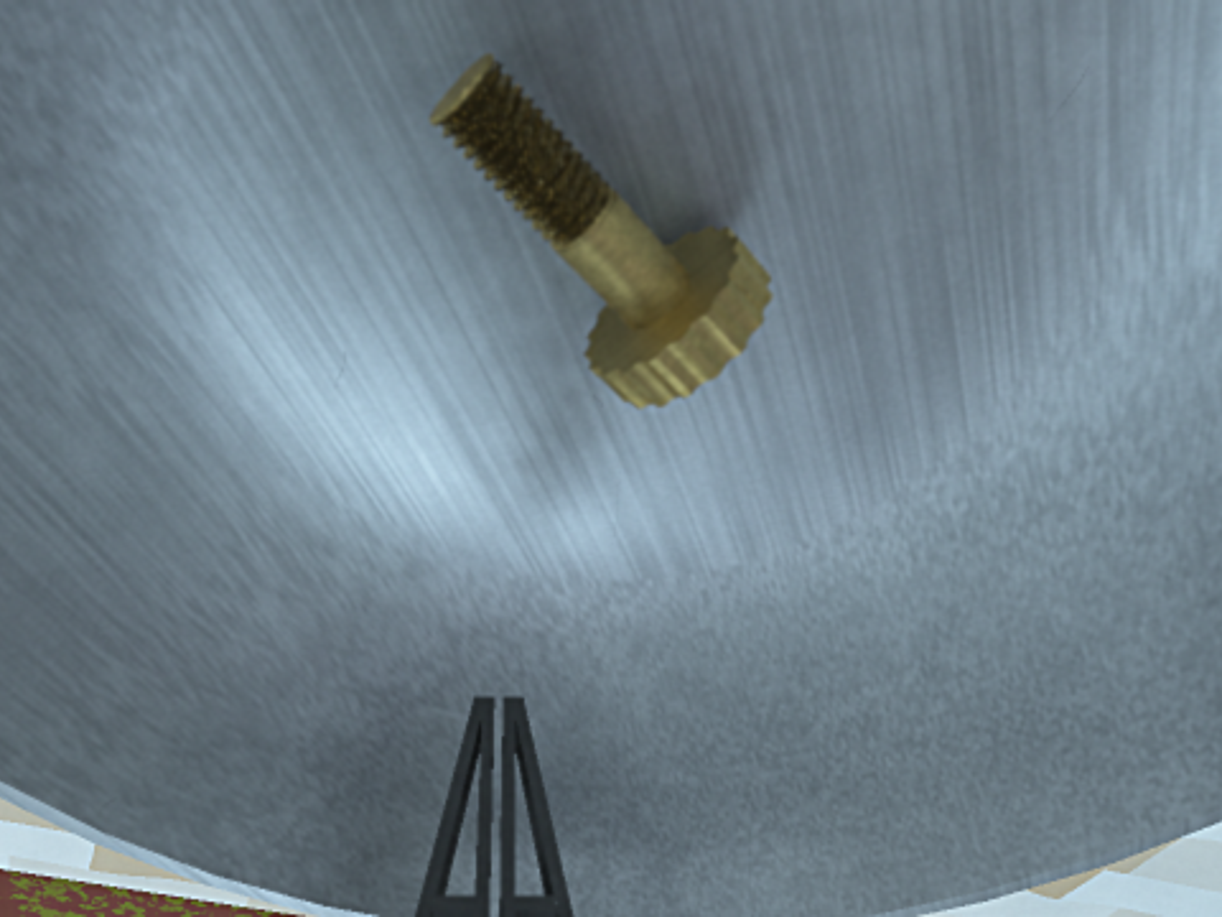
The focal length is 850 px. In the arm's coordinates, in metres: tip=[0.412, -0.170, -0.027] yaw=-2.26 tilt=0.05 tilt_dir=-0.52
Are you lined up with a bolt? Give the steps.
Bolt: at (612, 248)
Where the gripper would land: (501, 604)
Gap right in the picture ≈ 0.009 m
Gap up in the picture ≈ 0.058 m
Picture right, in the arm's axes = (cos(yaw), sin(yaw)) = (cos(-2.26), sin(-2.26)) = (-0.636, -0.772)
Picture up, in the arm's axes = (-sin(yaw), cos(yaw)) = (0.772, -0.636)
Move = gap right * picture right + gap up * picture up = 0.009 * (-0.636, -0.772) + 0.058 * (0.772, -0.636) = (0.039, -0.044) m
Goal = tip + move = (0.412, -0.170) + (0.039, -0.044) = (0.451, -0.214) m
Length of the move = sqrt(0.039^2 + (-0.044)^2) = 0.059 m
Lined up (within 0.02 m)? 0.059 >= 0.02, so no
